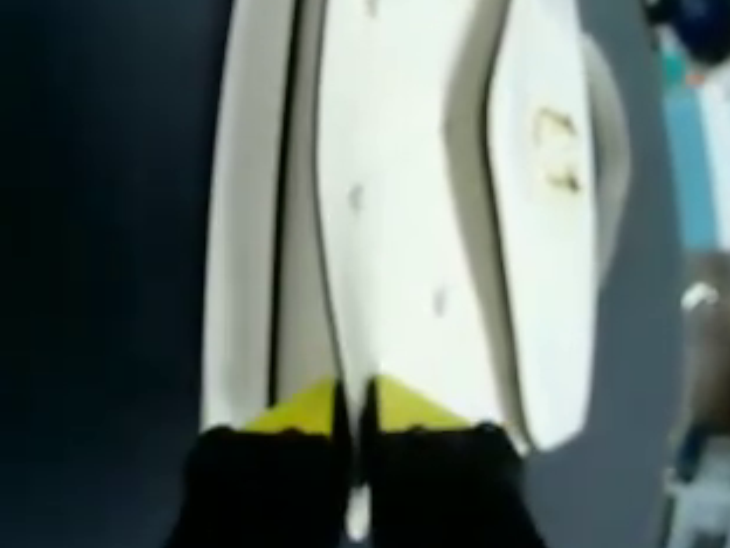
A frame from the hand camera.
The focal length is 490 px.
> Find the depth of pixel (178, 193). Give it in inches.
~5.2 inches
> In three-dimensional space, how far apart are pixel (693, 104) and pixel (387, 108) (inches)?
~64.1 inches
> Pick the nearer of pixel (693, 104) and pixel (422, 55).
pixel (422, 55)
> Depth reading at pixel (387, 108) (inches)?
~4.3 inches
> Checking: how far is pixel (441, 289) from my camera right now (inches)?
~4.8 inches
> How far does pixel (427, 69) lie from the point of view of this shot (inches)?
~4.6 inches
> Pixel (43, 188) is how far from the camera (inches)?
~4.3 inches
